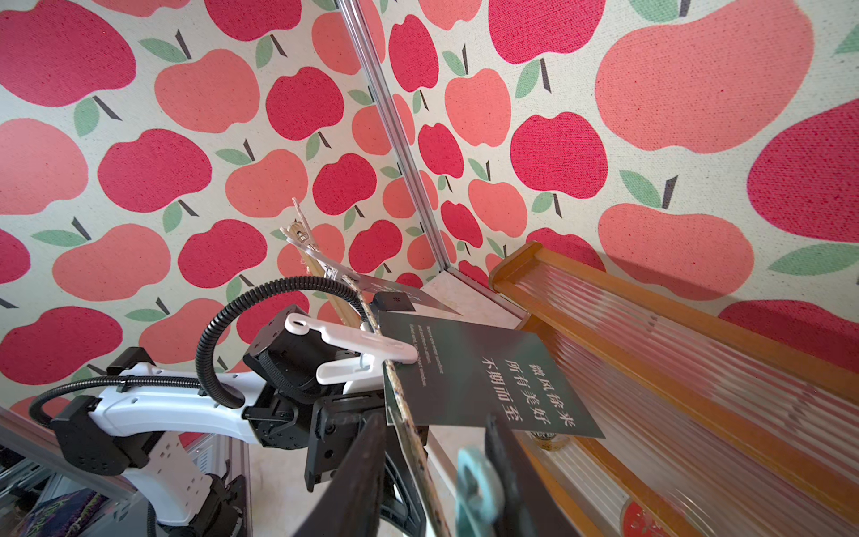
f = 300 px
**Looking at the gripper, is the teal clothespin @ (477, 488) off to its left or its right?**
Right for the teal clothespin @ (477, 488).

